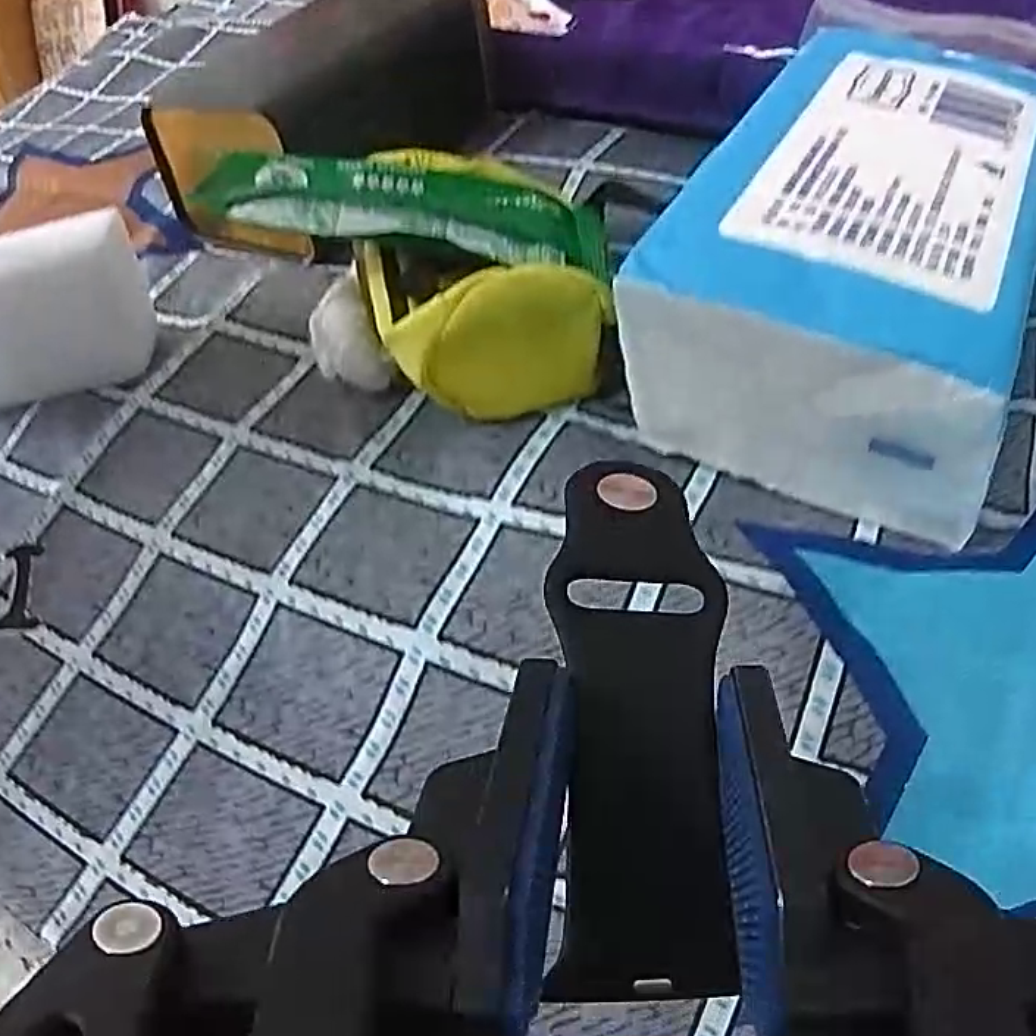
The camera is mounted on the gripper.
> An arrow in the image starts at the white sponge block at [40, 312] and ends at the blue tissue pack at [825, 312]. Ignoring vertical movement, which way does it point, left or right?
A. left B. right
B
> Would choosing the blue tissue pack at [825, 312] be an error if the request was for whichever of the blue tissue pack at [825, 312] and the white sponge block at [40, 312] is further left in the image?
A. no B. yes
B
